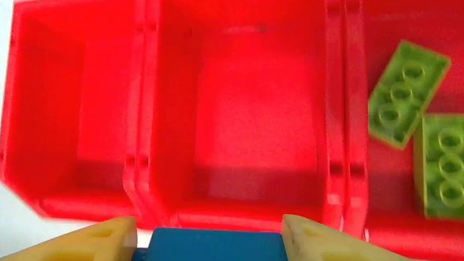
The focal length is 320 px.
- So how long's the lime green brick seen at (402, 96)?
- 65 mm
